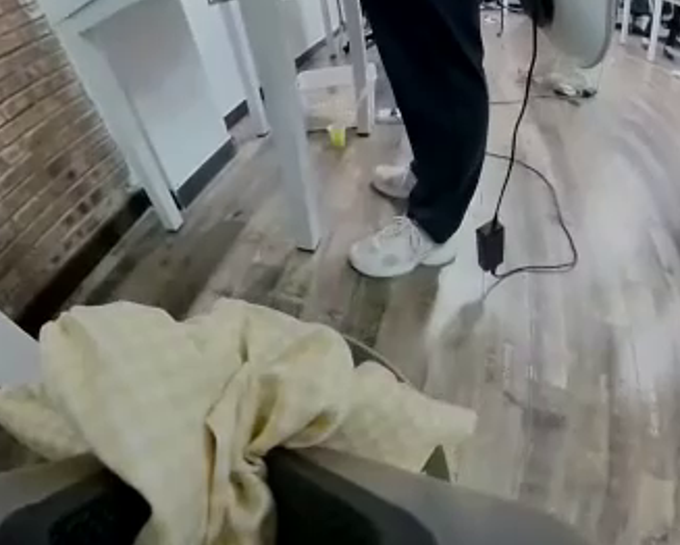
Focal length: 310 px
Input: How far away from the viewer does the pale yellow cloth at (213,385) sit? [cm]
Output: 8.9
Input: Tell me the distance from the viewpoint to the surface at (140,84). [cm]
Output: 71.4
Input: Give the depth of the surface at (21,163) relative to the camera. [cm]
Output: 55.1
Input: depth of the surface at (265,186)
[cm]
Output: 107.2
